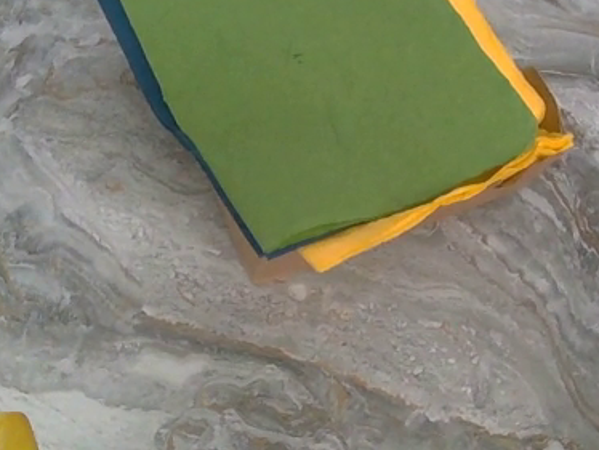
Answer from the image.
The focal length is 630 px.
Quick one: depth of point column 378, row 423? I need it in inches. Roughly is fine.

About 14 in

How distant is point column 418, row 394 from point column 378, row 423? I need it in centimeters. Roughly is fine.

About 3 cm

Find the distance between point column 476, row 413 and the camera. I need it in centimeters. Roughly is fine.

About 36 cm

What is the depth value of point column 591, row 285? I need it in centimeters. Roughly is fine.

About 41 cm

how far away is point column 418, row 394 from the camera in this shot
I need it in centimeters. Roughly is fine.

About 36 cm

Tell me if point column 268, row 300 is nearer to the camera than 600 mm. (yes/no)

Yes

